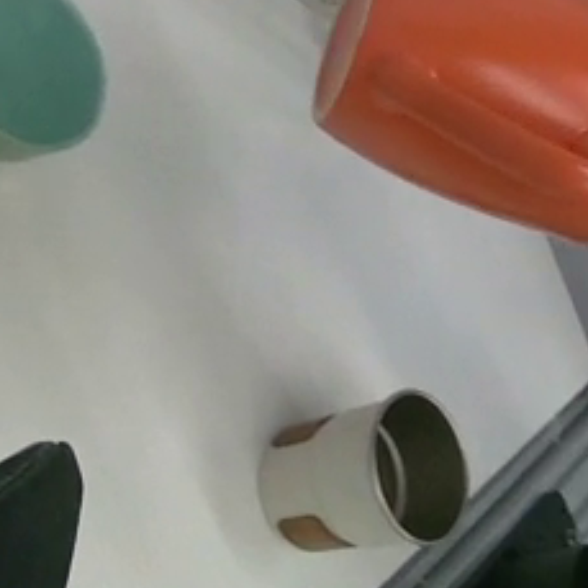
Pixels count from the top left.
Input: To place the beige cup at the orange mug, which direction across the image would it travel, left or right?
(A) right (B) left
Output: (A)
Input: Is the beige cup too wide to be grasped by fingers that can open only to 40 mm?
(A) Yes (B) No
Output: (A)
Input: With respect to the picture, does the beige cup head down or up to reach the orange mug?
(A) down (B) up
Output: (B)
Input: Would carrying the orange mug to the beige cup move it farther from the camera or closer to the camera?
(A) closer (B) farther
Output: (B)
